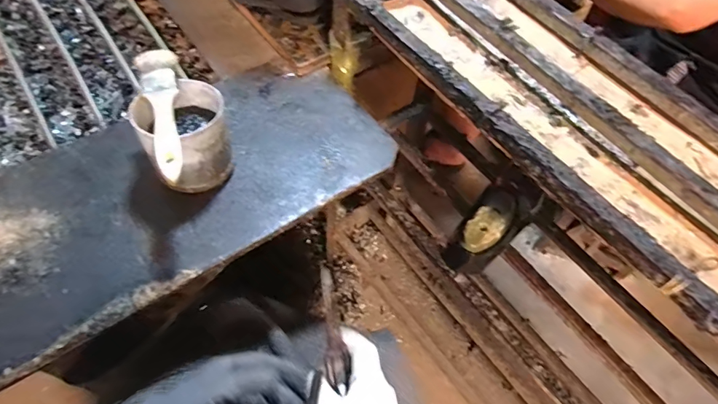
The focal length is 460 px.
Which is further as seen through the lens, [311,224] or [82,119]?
[311,224]

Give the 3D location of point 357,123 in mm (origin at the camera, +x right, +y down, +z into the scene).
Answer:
(-2, -104, 604)

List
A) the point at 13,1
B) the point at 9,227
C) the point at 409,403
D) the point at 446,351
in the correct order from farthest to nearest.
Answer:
the point at 446,351 > the point at 13,1 > the point at 409,403 > the point at 9,227

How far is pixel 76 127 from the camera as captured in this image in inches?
27.29

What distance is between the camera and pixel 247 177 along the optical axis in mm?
543

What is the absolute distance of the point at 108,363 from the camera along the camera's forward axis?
0.821 meters

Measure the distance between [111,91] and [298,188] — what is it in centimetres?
40.4

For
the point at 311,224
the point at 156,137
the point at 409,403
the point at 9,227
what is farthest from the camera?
the point at 311,224

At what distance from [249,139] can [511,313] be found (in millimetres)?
730

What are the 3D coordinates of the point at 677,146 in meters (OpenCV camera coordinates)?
(0.358, -0.062, 0.510)

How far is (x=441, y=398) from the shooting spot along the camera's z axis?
3.660 ft

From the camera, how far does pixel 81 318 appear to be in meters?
0.447

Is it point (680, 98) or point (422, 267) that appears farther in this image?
point (422, 267)

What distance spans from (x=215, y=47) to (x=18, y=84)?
1.091 ft

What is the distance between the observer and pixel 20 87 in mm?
727

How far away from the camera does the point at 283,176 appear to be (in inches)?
21.70

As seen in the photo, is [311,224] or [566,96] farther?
[311,224]

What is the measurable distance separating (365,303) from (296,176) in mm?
744

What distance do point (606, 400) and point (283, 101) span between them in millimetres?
1075

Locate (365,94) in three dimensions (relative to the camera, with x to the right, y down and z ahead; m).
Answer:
(0.016, -0.246, 1.047)

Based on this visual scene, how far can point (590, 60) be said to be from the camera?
548 mm

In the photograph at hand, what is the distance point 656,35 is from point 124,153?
0.953 m

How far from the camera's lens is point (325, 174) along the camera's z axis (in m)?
0.557
